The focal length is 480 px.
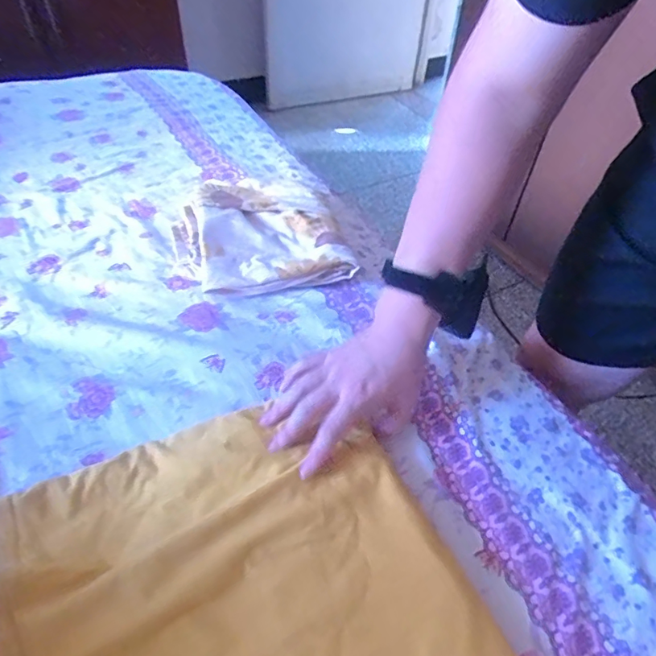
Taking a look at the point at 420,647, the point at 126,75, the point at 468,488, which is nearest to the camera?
the point at 420,647

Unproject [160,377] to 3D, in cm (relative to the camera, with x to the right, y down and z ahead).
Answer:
(-17.4, 5.2, 51.1)

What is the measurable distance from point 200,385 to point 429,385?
0.247m

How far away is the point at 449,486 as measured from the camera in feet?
1.492

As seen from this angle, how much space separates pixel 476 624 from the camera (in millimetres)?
344

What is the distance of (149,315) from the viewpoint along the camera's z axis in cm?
57.1

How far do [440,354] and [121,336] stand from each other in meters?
0.362

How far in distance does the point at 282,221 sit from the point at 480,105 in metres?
0.322

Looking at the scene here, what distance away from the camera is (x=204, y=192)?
679 mm

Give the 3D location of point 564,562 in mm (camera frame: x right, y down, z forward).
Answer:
(205, 203, 412)

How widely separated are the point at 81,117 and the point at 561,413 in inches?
38.00

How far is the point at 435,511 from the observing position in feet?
1.436

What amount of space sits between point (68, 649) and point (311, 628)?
16.4cm

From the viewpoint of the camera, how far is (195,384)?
505 millimetres

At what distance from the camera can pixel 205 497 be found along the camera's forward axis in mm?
411

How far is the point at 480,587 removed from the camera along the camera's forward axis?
39.7 cm

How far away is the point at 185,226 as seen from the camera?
0.674 metres

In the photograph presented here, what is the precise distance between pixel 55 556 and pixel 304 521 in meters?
0.192

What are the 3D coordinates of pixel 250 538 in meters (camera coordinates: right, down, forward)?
(-0.059, 0.162, 0.378)

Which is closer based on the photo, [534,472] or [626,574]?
[626,574]

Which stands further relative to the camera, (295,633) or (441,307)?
(441,307)

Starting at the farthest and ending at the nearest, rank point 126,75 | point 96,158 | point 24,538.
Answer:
point 126,75 > point 96,158 > point 24,538

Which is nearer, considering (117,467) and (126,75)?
(117,467)
